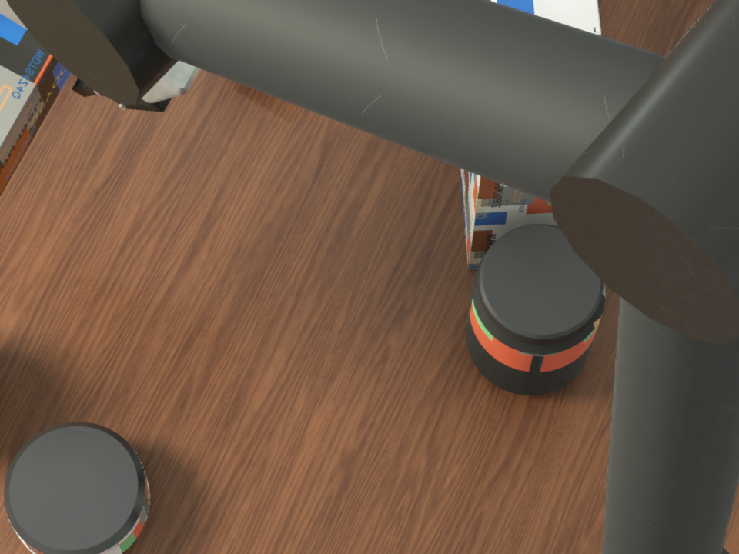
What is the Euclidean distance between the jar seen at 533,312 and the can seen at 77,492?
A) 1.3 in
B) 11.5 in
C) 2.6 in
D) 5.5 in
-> B)
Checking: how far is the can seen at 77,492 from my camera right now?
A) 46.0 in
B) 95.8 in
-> A)
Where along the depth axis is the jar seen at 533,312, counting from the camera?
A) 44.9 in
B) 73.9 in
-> A)
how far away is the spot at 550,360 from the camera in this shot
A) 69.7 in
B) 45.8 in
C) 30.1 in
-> B)
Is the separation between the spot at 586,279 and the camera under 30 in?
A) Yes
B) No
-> B)
